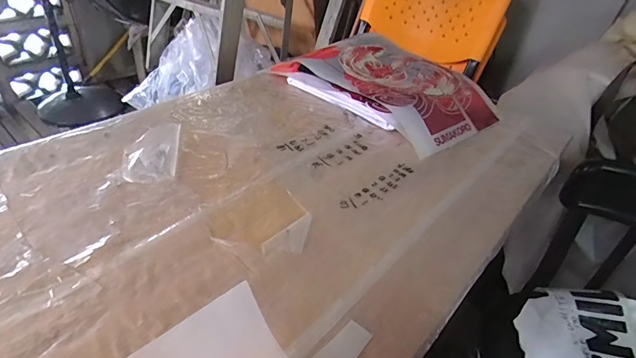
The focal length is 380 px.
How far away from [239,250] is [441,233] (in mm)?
250

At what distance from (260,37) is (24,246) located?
4.952 ft

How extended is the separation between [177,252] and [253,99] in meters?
0.37

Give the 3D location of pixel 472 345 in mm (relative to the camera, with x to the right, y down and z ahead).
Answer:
(318, 343, 791)

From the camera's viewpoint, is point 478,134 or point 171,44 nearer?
point 478,134

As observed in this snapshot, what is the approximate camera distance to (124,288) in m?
0.38

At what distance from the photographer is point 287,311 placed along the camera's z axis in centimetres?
37.8

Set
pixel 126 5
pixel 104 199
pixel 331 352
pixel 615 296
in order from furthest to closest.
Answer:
pixel 126 5
pixel 615 296
pixel 104 199
pixel 331 352

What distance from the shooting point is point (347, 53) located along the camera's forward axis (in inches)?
31.60

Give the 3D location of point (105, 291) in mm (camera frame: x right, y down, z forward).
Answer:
(-205, 109, 371)

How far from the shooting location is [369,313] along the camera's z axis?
38.1cm

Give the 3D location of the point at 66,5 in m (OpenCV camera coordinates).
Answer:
(-1.275, -0.881, 1.949)

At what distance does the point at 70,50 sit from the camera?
2.10 metres

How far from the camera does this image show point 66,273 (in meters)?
0.38

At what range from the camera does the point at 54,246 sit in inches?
15.89

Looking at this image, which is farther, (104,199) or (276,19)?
(276,19)

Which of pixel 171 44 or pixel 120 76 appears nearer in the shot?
pixel 171 44

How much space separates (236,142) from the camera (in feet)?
1.94

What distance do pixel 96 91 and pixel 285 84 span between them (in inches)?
68.28

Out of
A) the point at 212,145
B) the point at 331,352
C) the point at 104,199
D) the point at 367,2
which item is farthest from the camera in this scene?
the point at 367,2

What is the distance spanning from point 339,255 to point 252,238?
10.2 centimetres

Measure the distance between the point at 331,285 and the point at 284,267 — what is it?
0.06m

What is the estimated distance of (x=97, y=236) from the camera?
42.0 centimetres
